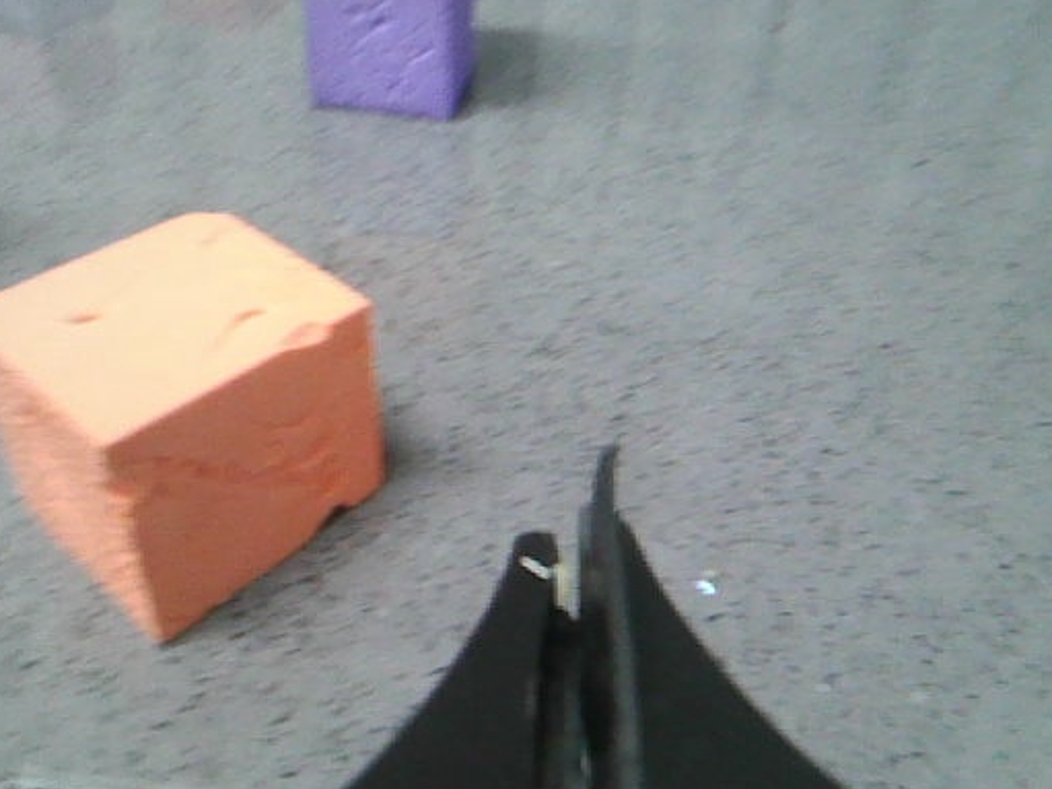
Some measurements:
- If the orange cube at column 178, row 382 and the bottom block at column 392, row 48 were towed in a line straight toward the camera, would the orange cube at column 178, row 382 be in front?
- yes
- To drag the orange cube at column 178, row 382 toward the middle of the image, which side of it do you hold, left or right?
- right
